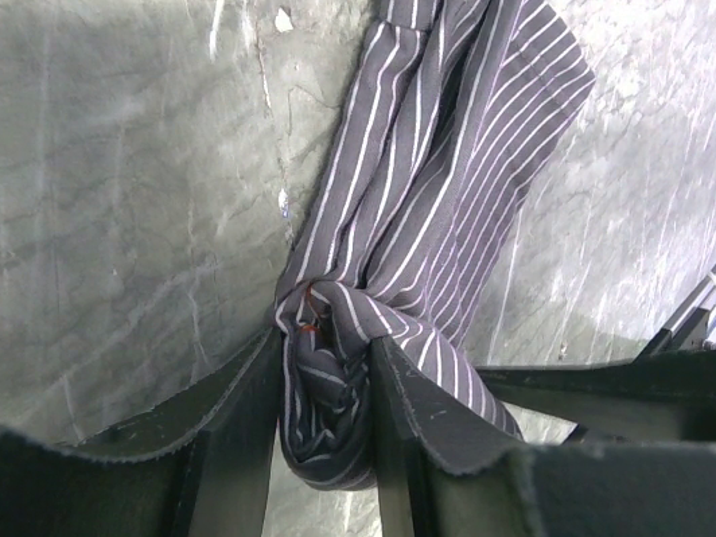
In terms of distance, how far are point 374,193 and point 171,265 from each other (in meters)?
0.061

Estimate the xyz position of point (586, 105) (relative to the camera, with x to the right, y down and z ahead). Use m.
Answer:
(0.112, -0.080, 0.261)

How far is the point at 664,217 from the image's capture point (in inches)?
15.17

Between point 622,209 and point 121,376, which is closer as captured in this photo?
point 121,376

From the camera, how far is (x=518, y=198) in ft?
0.725

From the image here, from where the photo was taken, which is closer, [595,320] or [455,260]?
[455,260]

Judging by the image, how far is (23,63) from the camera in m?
0.097

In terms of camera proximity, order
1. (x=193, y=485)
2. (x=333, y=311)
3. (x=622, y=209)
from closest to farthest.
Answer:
(x=193, y=485) → (x=333, y=311) → (x=622, y=209)

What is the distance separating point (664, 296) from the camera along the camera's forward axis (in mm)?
430

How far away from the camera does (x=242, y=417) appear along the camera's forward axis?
0.089 metres

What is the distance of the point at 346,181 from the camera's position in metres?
0.151

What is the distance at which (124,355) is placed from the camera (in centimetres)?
12.2

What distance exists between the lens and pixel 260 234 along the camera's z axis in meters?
0.142

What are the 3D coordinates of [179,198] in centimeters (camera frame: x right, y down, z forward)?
(-4.2, -1.7, 12.4)

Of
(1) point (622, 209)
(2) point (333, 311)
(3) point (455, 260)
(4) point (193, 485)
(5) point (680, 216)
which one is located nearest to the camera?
(4) point (193, 485)

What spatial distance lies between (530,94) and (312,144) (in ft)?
0.336

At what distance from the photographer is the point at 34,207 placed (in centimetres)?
10.3

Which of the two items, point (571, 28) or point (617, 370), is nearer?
point (617, 370)

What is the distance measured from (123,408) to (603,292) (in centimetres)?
29.6

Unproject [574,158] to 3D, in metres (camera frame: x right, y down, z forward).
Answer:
(0.107, -0.055, 0.265)

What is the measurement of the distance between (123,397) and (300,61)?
3.81 inches

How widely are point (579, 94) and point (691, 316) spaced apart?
0.363m

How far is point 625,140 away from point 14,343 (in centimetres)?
31.4
